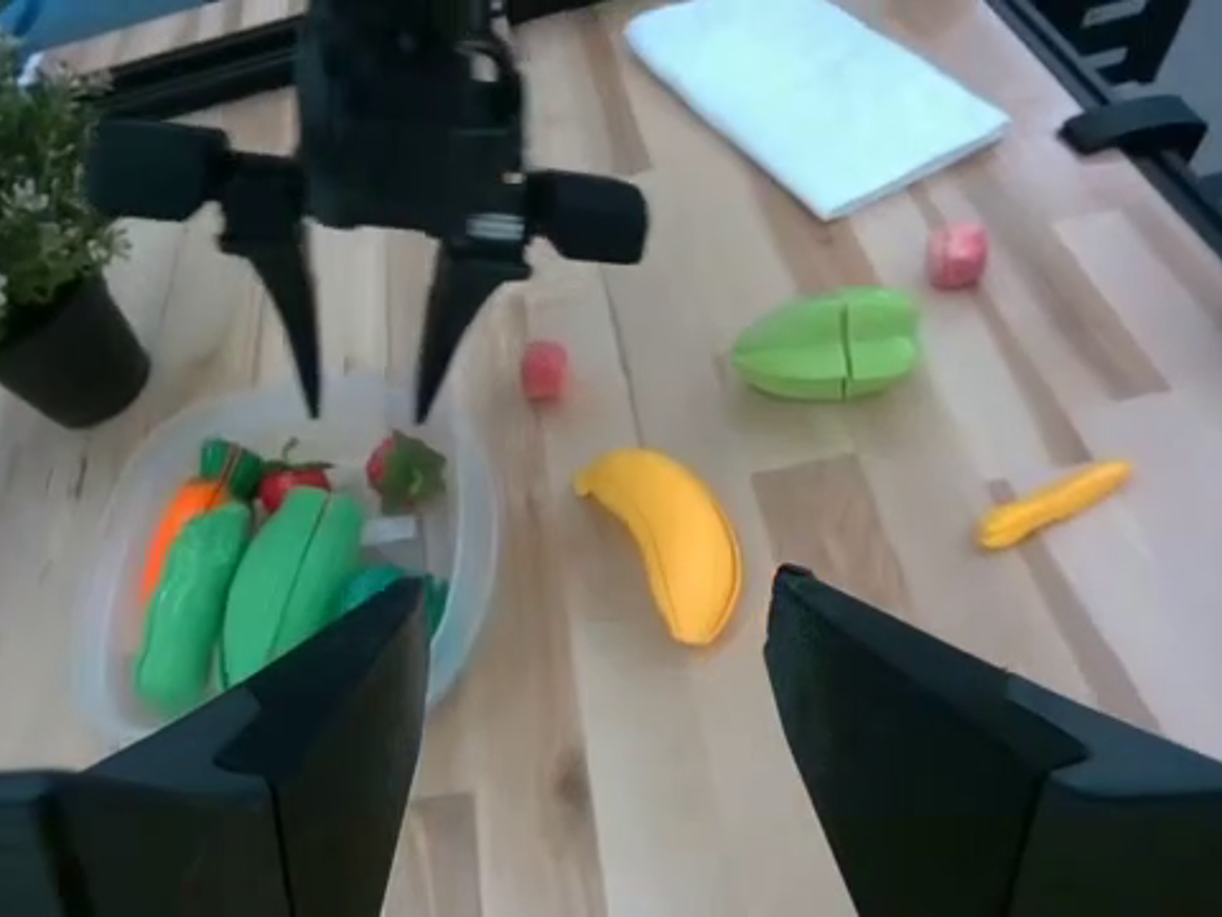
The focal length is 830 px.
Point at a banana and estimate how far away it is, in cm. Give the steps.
Position in the image: (645, 487)
Endpoints: (615, 451), (727, 618)
Size in pixels = √((727 - 615)² + (618 - 451)²) = 201 px
Physical size ≈ 8.3 cm
Distance = focal length · physical size / size in pixels = 830 · 8.3 / 201 = 34.3 cm
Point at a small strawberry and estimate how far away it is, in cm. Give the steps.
Position in the image: (408, 462)
Endpoints: (388, 438), (423, 501)
Size in pixels = √((423 - 388)² + (501 - 438)²) = 72 px
Physical size ≈ 3.1 cm
Distance = focal length · physical size / size in pixels = 830 · 3.1 / 72 = 35.7 cm
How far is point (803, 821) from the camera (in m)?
0.279
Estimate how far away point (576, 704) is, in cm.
31.9
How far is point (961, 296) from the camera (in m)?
0.392
